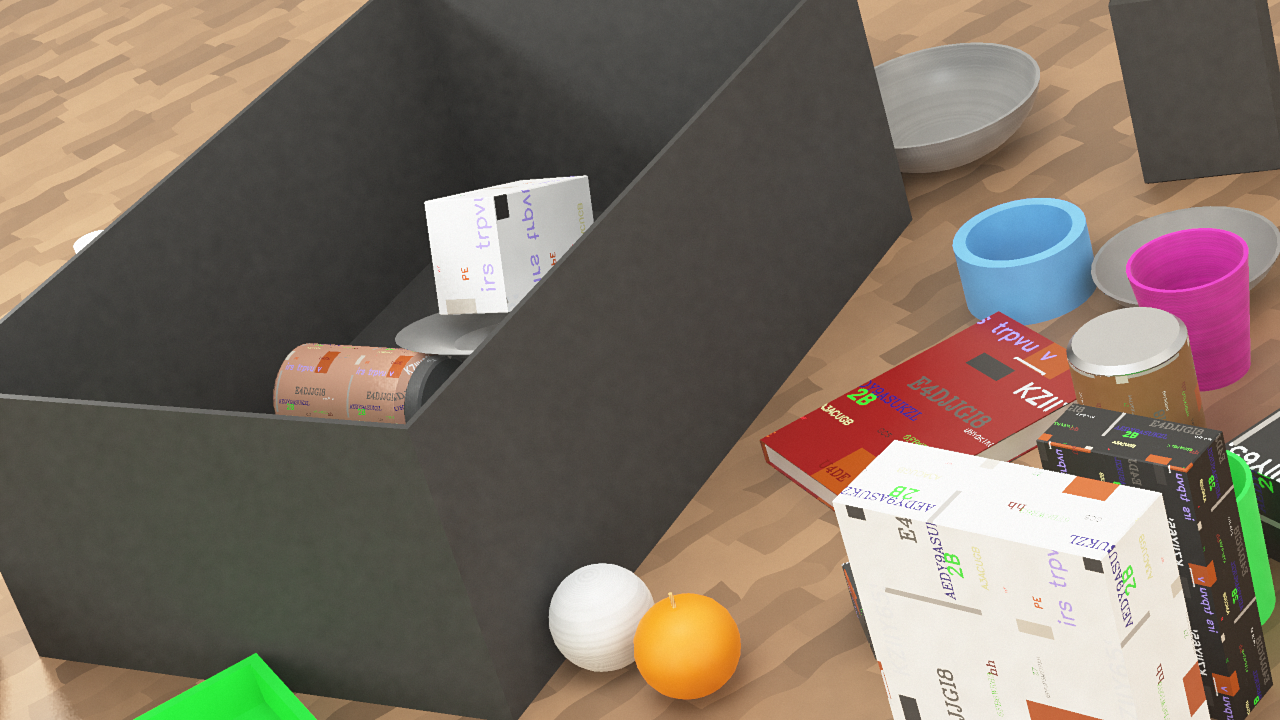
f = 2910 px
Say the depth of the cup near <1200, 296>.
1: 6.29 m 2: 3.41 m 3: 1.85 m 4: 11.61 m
3
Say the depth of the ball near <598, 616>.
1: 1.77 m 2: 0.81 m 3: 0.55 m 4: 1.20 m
1
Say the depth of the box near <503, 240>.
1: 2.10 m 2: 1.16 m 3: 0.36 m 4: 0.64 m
1
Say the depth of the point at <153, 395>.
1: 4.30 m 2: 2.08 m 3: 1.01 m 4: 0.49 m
2
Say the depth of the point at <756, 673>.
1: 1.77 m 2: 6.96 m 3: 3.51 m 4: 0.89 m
1
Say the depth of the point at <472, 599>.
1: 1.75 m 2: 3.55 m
1
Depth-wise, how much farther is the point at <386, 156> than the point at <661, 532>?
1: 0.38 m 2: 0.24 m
1
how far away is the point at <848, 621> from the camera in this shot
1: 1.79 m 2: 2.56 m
1
